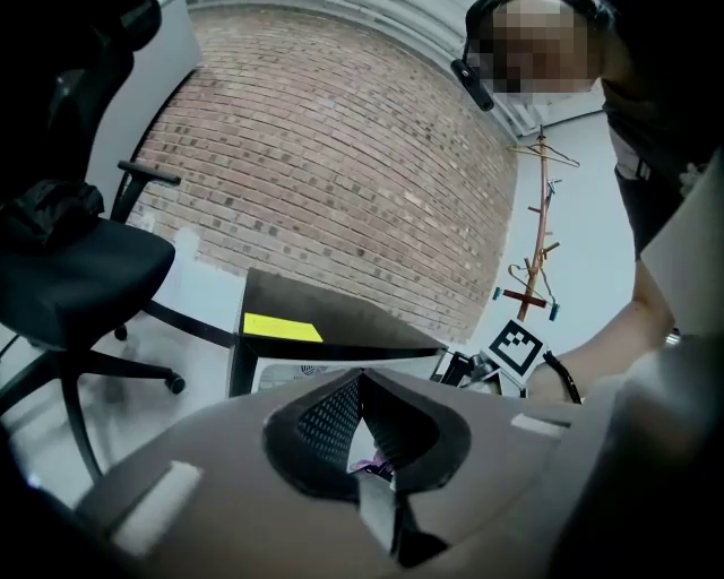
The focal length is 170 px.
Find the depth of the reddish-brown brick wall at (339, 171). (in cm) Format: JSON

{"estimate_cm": 72.7}

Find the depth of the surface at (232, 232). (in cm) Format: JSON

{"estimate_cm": 64.0}

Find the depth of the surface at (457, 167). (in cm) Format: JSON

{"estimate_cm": 91.2}

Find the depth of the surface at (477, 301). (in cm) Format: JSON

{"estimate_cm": 118.6}

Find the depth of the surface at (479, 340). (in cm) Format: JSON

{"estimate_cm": 118.6}

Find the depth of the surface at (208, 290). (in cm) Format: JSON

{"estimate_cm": 63.6}

